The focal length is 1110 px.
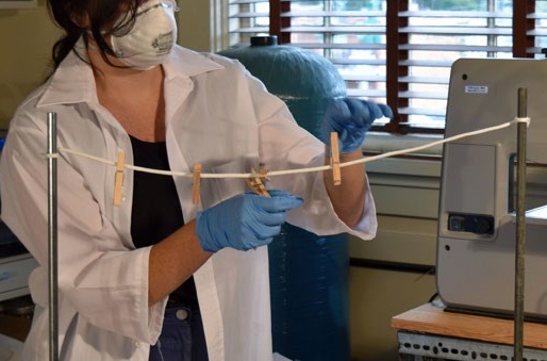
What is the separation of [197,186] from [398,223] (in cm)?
169

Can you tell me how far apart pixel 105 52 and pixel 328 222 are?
0.44m

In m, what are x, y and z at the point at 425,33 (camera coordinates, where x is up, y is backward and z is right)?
(0.41, -3.13, 0.42)

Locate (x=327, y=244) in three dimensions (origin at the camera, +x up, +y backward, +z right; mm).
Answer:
(-172, -3002, 145)

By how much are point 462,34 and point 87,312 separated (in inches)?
71.5

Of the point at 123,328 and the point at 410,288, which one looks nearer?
the point at 123,328

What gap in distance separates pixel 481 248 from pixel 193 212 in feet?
2.78

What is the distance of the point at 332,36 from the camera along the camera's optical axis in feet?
10.9

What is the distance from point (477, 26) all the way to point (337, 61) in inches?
17.5

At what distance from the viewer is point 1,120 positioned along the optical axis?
3.88m

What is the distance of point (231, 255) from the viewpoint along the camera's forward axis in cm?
170

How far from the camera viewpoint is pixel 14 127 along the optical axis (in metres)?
1.63

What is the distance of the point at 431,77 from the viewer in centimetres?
314

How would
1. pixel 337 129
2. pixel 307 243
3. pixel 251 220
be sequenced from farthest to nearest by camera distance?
pixel 307 243
pixel 337 129
pixel 251 220

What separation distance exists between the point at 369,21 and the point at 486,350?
1.27 meters

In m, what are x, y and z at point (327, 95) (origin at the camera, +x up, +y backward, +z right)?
(0.22, -2.92, 0.14)

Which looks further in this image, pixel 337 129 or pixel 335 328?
pixel 335 328

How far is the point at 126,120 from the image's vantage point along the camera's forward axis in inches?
67.8

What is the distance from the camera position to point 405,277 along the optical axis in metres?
3.19

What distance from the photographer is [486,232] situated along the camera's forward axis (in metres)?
2.30

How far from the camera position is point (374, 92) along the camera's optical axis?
3.26 metres

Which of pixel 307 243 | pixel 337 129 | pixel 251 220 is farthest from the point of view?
pixel 307 243

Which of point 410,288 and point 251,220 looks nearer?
point 251,220
